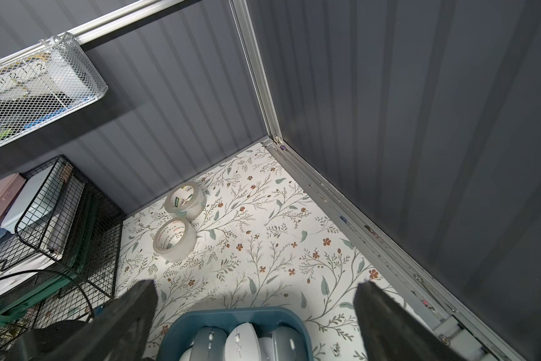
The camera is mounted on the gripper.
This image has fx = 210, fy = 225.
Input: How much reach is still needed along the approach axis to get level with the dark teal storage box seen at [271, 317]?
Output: 147 millimetres along the approach axis.
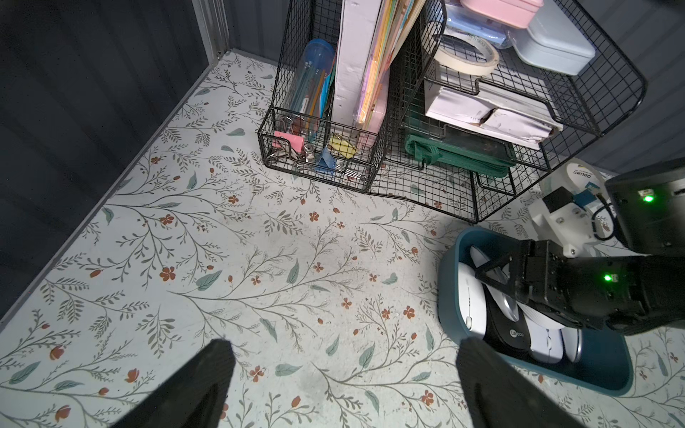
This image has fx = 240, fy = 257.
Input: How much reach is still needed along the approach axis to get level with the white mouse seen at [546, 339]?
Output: 166 millimetres along the approach axis.
